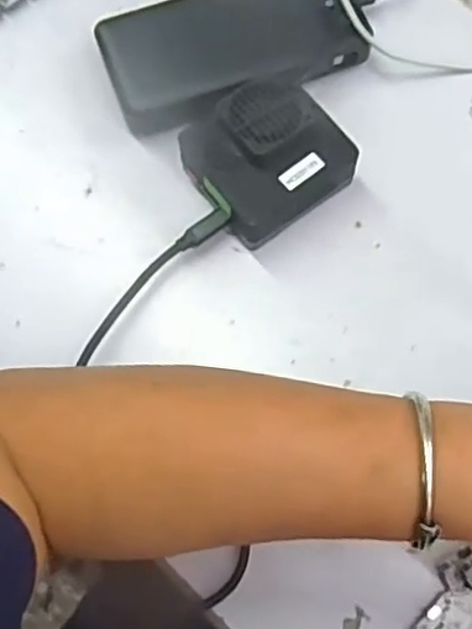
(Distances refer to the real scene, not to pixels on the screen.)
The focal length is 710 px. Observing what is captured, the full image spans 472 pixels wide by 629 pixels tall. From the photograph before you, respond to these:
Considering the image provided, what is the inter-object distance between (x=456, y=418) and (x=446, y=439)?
1.3 centimetres

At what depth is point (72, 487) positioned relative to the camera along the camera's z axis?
25.0 cm

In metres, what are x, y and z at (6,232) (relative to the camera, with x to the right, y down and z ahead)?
(-0.129, -0.047, 0.407)

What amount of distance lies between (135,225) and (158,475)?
188 mm

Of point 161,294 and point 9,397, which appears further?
point 161,294

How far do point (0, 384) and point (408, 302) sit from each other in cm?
22.1

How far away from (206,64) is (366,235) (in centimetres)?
13.9

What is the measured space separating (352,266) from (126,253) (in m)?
0.13

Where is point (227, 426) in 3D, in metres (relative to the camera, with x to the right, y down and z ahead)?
(-0.002, 0.040, 0.254)

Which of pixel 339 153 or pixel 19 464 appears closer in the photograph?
pixel 19 464

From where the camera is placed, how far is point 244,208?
0.38 m

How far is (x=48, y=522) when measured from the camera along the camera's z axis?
25.1 cm

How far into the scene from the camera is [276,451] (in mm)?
251

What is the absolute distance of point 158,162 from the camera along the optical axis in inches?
16.40

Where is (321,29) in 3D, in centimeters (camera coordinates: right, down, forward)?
(5.2, -17.0, 41.2)

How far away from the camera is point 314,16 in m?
0.41

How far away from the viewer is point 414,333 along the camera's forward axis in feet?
1.25

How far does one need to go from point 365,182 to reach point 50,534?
0.857 ft

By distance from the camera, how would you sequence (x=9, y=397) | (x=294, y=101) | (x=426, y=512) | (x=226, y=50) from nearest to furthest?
1. (x=426, y=512)
2. (x=9, y=397)
3. (x=294, y=101)
4. (x=226, y=50)

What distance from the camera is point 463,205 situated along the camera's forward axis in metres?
0.41

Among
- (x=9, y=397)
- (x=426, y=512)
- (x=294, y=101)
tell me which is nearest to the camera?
(x=426, y=512)

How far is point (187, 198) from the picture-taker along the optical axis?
407 mm

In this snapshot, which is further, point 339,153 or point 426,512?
point 339,153
